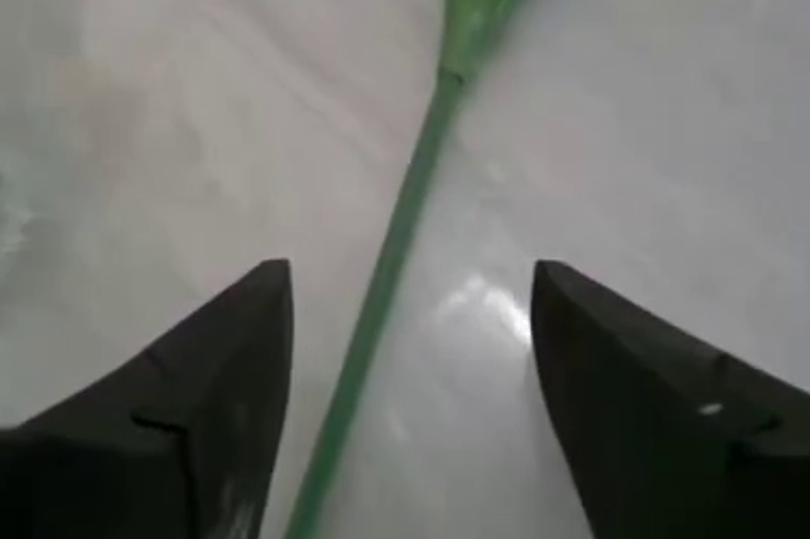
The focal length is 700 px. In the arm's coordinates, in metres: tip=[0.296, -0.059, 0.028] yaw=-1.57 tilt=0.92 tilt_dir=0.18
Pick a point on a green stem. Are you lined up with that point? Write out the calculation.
Green stem: pixel (377, 303)
Where the gripper would land if lowered vertically: (441, 354)
Gap right in the image ≈ -0.012 m
Gap up in the image ≈ 0.011 m
Image right, in the arm's axes = (cos(yaw), sin(yaw)) = (cos(-1.57), sin(-1.57)) = (0.001, -1.000)
Image up, in the arm's axes = (-sin(yaw), cos(yaw)) = (1.000, 0.001)
Move = gap right × image right + gap up × image up = -0.012 × (0.001, -1.000) + 0.011 × (1.000, 0.001) = (0.011, 0.012) m
New position = tip + move = (0.296, -0.059) + (0.011, 0.012) = (0.307, -0.047) m
Distance to move = √(0.011² + 0.012²) = 0.016 m
Lined up (within 0.02 m)? 0.016 < 0.02, so yes
